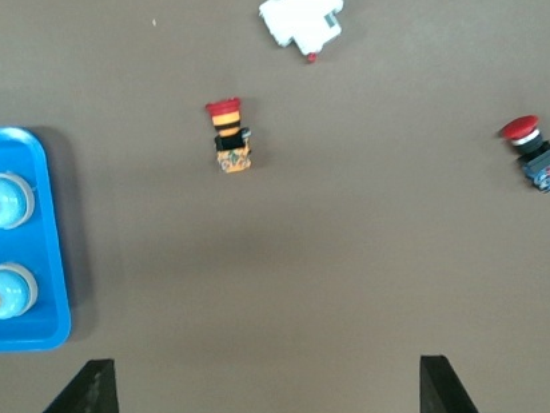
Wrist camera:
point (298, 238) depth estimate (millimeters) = 597
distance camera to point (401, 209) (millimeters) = 576
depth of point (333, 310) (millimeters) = 613
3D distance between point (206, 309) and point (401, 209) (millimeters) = 259
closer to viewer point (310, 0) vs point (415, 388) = point (310, 0)
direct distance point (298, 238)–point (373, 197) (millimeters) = 98
